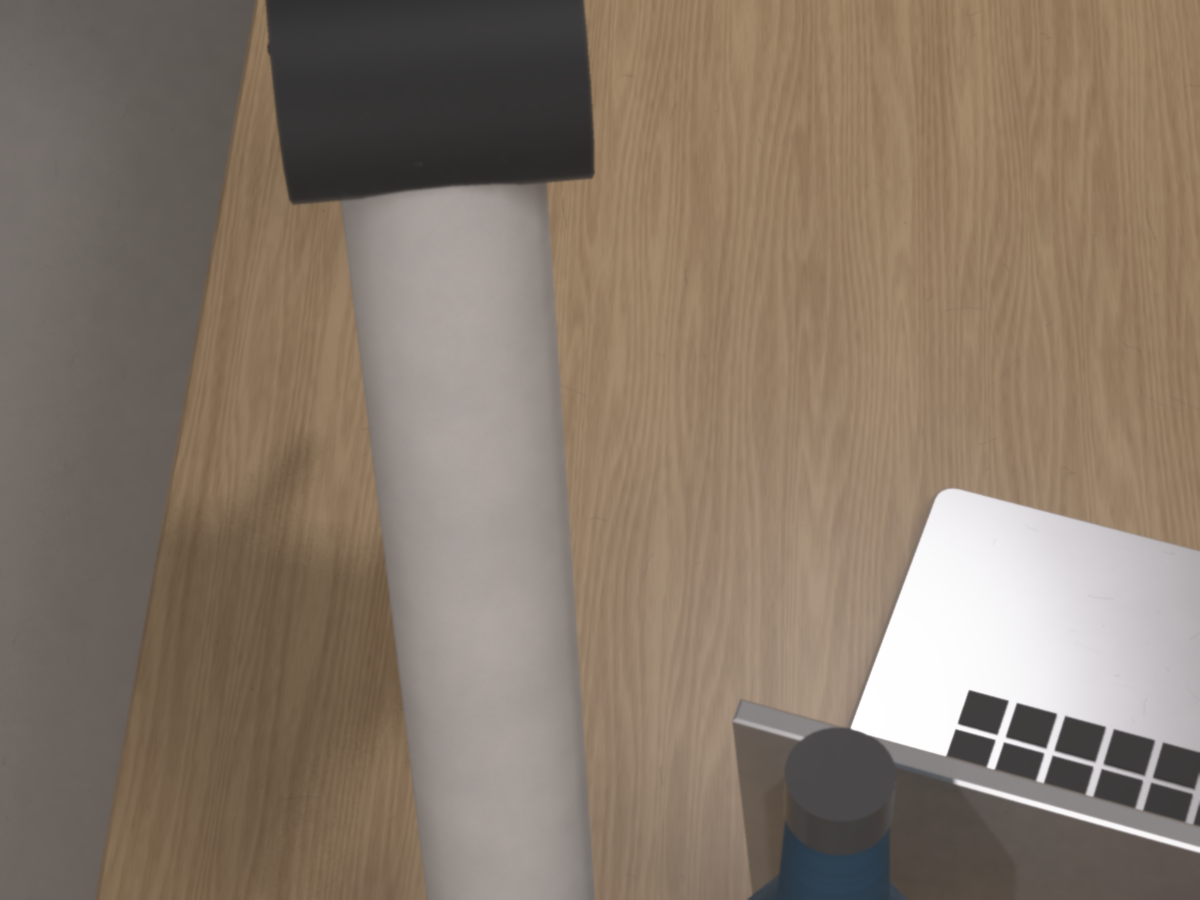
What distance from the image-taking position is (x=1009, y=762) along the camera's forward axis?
1183 mm

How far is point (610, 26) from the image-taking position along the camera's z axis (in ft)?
4.790

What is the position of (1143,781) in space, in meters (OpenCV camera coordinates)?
(0.204, 0.125, 1.177)

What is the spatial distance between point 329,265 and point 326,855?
301mm

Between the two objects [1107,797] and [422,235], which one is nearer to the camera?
[422,235]

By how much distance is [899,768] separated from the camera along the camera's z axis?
0.943 m

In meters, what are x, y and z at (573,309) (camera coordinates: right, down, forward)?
(-0.011, -0.061, 1.350)

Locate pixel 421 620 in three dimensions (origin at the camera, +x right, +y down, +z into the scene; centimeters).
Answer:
(-4.5, 4.3, 79.4)

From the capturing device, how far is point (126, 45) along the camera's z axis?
278.0 cm

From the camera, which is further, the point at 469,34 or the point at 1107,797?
the point at 1107,797

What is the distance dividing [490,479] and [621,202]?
64.4cm

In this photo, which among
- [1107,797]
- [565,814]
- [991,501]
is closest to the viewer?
[565,814]

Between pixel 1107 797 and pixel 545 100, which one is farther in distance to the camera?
pixel 1107 797

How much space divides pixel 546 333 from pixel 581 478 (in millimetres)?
549

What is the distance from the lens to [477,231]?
70.6 cm

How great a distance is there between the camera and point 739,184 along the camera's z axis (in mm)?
1394

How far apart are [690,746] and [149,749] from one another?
20.9 centimetres

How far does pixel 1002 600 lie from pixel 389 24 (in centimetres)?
61.7

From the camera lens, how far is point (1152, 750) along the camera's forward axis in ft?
3.890

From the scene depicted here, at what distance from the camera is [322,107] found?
67.0cm

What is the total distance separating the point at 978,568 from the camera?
1.242m

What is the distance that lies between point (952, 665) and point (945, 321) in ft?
0.617

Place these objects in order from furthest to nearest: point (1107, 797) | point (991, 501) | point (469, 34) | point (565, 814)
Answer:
1. point (991, 501)
2. point (1107, 797)
3. point (565, 814)
4. point (469, 34)
